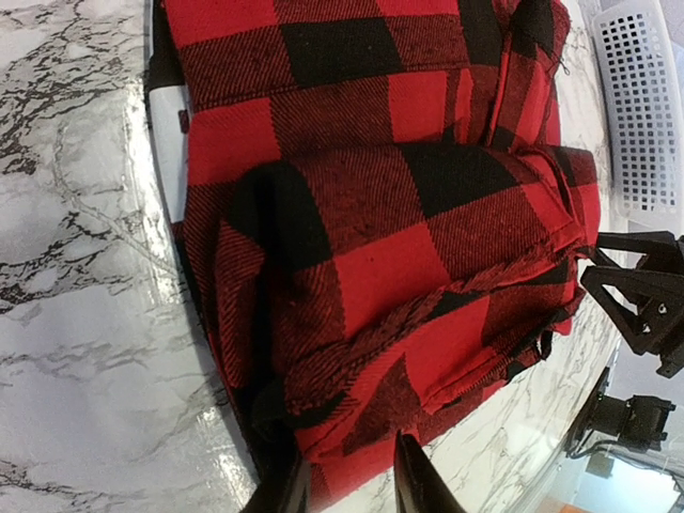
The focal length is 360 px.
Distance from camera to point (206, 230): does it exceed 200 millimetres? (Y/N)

N

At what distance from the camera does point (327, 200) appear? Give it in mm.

79 millimetres

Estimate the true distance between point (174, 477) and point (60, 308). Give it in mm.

67 millimetres

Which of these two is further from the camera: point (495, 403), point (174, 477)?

point (495, 403)

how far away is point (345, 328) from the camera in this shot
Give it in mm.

81 millimetres

